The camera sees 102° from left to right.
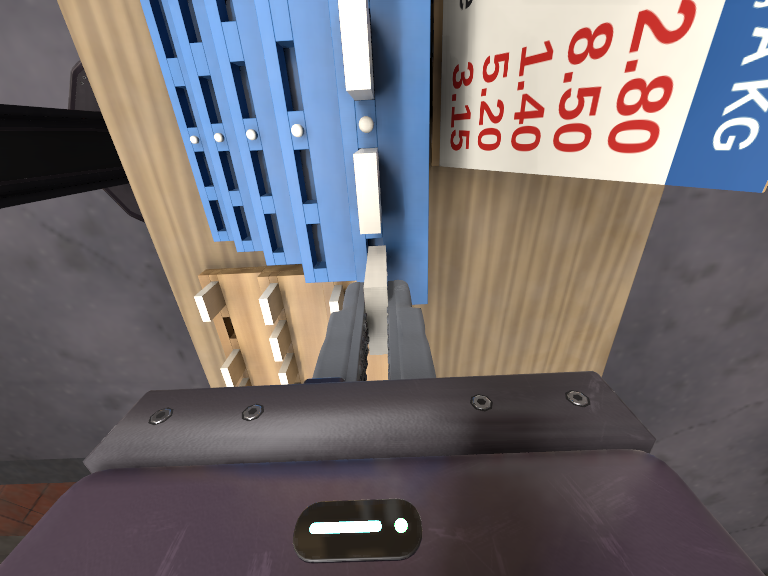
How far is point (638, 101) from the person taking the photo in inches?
7.65

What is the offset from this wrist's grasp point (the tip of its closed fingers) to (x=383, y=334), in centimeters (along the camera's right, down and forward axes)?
(0.3, 1.6, -1.9)

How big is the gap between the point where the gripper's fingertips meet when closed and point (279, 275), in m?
0.27

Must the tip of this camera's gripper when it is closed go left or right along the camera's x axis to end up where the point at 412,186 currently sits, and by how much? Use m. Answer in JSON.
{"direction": "right", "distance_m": 0.020}

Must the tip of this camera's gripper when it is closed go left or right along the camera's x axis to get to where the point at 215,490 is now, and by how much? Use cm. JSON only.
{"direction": "left", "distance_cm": 2.6}

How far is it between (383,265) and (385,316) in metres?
0.03

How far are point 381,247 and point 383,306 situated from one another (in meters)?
0.05

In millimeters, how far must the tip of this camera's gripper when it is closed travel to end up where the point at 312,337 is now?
300

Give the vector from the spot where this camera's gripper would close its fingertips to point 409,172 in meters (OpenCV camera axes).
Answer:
(0.017, -0.072, 0.016)

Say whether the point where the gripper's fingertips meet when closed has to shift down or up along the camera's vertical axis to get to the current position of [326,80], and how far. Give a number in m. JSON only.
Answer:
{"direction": "up", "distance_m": 0.136}

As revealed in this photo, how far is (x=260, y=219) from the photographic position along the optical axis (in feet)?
0.93

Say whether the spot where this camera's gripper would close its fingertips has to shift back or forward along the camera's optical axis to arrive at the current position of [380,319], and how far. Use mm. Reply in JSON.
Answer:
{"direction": "back", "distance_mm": 23}

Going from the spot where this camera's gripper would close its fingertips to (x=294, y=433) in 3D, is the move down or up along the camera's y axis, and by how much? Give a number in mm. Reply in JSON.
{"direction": "down", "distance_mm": 24}

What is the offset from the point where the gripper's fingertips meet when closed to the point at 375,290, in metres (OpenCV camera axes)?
(-0.001, -0.004, -0.029)

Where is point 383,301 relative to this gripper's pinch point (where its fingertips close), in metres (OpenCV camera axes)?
(0.003, 0.001, -0.027)

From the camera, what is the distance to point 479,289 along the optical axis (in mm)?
448

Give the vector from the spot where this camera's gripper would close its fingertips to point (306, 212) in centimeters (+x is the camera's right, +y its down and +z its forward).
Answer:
(-5.5, -6.2, 7.1)

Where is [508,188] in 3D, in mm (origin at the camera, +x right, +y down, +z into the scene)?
(154, -123, 386)

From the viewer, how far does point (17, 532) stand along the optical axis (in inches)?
85.69
